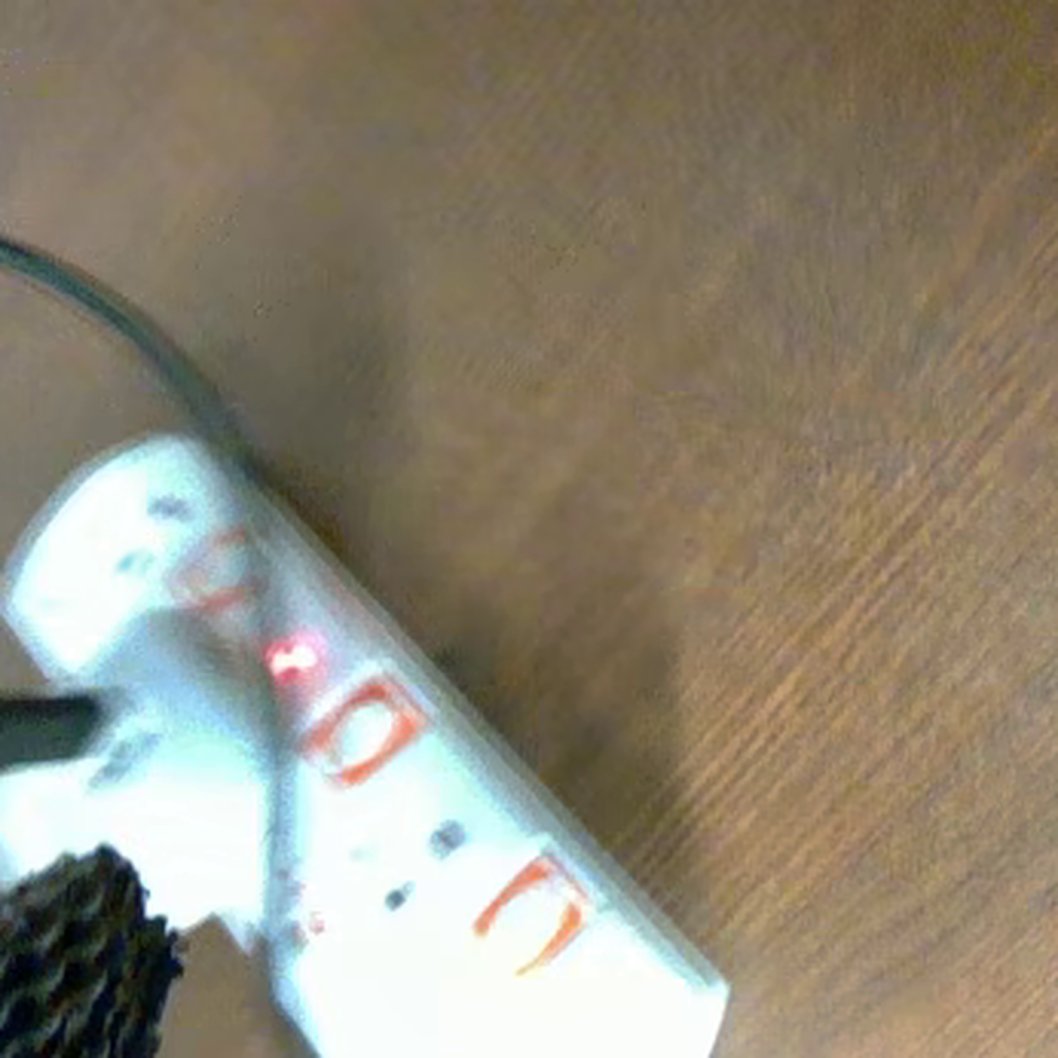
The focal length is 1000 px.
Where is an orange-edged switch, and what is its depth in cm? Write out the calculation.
Position in the image: (374, 723)
Opposite edges: (320, 770), (408, 694)
Size in pixels = sqrt((408 - 320)^2 + (770 - 694)^2) = 116 px
Real size: about 2.5 cm
Depth = focal length * real size / size in pixels = 1000 * 2.5 / 116 = 21.6 cm
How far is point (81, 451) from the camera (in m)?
0.291
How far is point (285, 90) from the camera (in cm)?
27.8
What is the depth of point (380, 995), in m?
0.204
